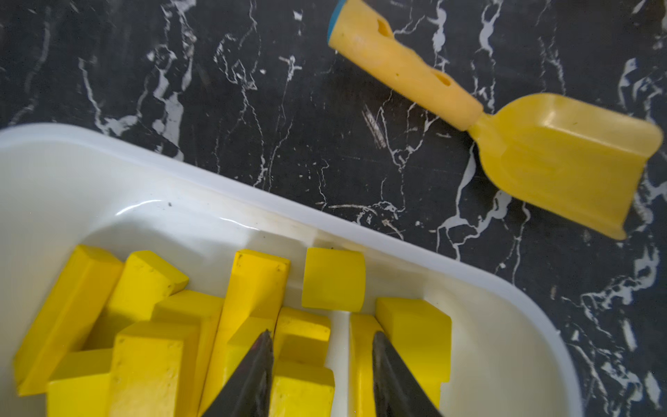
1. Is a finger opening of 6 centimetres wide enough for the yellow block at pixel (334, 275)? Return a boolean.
True
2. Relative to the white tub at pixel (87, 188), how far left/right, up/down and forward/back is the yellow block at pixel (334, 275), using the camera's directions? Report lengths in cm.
Right by 10.8 centimetres, down by 3.9 centimetres, forward by 1.5 centimetres
